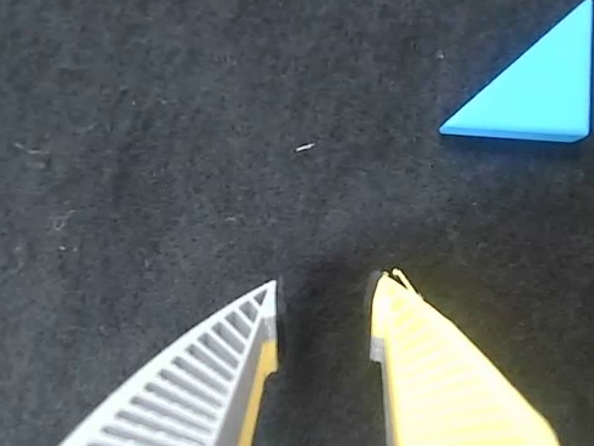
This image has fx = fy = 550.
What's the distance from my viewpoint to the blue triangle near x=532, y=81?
Around 5.0 inches
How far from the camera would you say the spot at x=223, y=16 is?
Around 5.3 inches
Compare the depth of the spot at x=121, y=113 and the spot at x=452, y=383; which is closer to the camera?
The spot at x=452, y=383
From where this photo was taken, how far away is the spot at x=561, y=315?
Around 5.4 inches
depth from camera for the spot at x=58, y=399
Around 5.3 inches
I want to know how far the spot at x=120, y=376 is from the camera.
Around 5.3 inches
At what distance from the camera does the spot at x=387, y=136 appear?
Around 5.3 inches
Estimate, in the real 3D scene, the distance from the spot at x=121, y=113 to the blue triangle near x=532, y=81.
Around 3.8 inches
